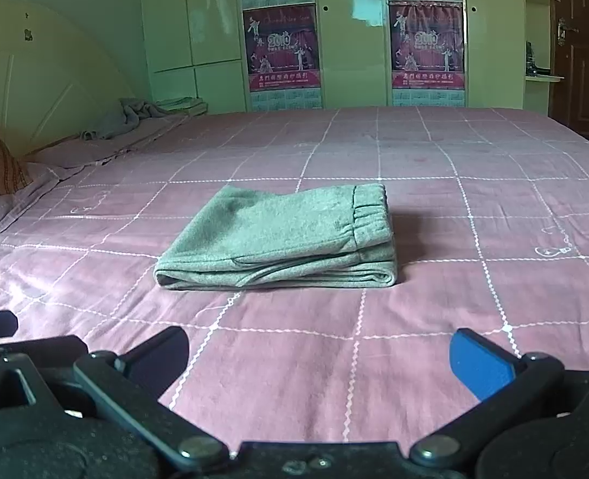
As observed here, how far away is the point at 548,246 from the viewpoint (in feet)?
1.60

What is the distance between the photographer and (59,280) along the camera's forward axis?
510 mm

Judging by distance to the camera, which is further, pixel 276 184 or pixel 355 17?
pixel 355 17

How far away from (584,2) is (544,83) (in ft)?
2.21

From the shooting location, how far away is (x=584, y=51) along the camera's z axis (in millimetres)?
1823

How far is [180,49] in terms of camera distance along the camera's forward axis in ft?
6.42

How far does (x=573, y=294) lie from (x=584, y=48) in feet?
7.82

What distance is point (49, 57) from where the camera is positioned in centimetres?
131.4

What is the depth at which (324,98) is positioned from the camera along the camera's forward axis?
200.4 centimetres

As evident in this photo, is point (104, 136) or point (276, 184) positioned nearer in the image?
point (276, 184)

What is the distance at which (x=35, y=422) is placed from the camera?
0.198 feet

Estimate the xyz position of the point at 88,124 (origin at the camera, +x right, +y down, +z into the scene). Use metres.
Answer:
(-0.924, -0.505, 1.587)

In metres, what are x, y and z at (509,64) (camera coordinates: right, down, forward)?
(1.052, -0.891, 1.693)

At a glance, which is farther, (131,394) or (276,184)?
(276,184)

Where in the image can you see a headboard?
(6,58)

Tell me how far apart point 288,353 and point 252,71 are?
192.1 cm

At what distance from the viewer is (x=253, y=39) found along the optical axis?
1.92m

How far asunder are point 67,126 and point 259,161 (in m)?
1.02
